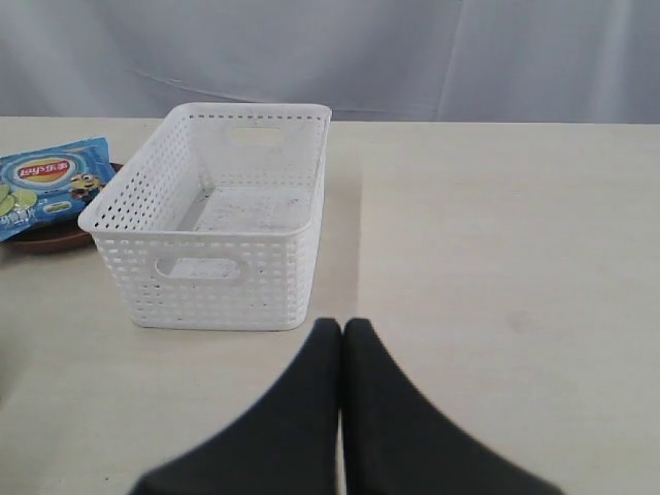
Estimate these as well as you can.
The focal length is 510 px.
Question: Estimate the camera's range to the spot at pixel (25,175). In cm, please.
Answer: About 47 cm.

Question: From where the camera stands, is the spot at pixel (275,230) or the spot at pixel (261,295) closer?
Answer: The spot at pixel (261,295).

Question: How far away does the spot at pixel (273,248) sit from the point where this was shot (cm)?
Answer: About 31 cm.

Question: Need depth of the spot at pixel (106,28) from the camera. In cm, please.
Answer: About 95 cm.

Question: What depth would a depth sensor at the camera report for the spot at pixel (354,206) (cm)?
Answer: About 50 cm.

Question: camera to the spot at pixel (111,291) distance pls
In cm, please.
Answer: About 40 cm.

